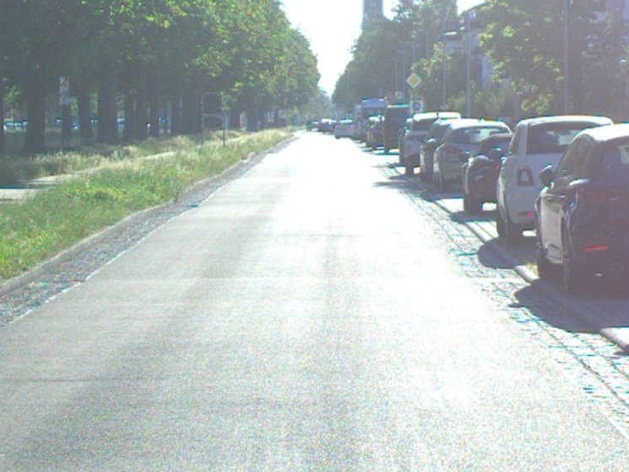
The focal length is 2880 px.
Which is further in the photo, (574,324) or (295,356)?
(574,324)

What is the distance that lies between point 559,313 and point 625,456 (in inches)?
373

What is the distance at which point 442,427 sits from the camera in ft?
44.3

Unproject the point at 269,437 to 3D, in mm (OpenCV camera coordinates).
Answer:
(-202, 897, 12926)

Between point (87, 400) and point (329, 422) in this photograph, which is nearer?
point (329, 422)

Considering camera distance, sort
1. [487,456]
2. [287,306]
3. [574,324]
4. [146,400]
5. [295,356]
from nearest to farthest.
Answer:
1. [487,456]
2. [146,400]
3. [295,356]
4. [574,324]
5. [287,306]

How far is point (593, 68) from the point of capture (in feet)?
252

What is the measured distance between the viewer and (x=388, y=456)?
40.5 feet

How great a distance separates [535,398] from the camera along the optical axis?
1482 cm

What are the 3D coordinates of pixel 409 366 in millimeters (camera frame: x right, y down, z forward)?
(551, 754, 16758)

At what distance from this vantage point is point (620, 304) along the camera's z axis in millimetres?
22304

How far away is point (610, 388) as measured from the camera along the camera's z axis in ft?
50.9

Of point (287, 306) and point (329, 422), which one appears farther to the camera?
point (287, 306)

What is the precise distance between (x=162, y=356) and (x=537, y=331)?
314 centimetres

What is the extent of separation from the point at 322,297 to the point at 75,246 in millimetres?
8223

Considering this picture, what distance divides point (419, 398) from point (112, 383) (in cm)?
189

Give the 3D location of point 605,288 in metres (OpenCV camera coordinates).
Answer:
(2.47, 0.44, 24.47)

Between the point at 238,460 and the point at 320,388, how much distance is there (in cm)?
293

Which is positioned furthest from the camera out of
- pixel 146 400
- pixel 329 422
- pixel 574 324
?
pixel 574 324

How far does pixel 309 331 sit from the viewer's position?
19.1 m

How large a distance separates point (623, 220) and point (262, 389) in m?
9.44

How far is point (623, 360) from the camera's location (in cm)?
1743

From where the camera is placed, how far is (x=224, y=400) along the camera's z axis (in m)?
14.6
